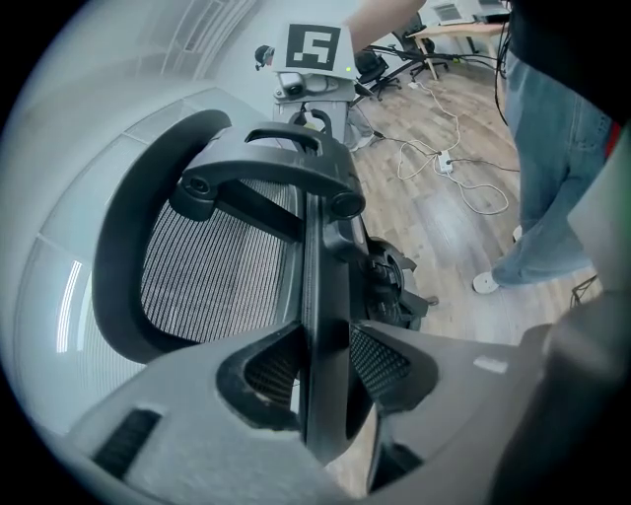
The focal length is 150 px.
Q: The point at (388,234) vs the point at (455,238): is the first one nearer the camera? Return a boolean.
A: False
Q: Identify whichever of the point at (441,211) and the point at (417,306) lies farther from the camera.
A: The point at (441,211).
Q: how far between the point at (434,227) and the point at (441,211)
A: 12.4 cm.
Q: farther from camera: the point at (367,176) than the point at (443,196)? Return a boolean.
A: True
Q: Estimate how far from the lens the point at (434,227) is.
A: 83.8 cm.
